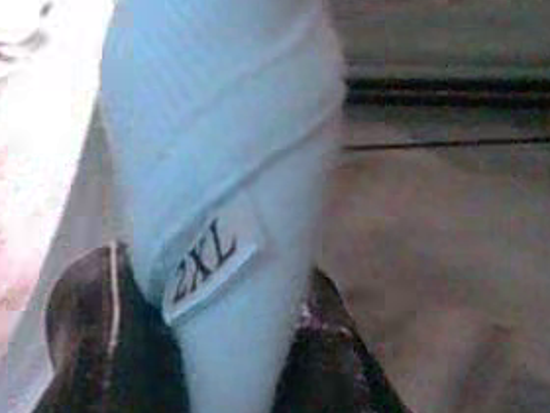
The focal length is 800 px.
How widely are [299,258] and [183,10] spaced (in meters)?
0.02

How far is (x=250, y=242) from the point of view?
0.215 feet

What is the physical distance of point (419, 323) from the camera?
1053mm

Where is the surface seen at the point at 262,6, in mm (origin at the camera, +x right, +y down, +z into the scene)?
(-1, -16, 66)

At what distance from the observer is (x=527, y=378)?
99.4cm

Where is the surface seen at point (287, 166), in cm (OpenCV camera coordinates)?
(0.1, -0.3, 6.6)

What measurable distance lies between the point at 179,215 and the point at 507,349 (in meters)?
1.02

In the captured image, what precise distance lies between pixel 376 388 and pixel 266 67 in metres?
0.03

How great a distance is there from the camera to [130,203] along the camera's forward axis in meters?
0.07

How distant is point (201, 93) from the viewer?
2.58 inches

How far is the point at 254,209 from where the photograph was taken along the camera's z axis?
0.215 feet

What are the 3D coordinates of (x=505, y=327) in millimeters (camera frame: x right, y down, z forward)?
(283, 153, 1053)

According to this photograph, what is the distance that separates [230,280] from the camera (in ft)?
0.21

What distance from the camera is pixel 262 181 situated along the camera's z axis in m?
0.07

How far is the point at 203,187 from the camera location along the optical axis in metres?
0.07
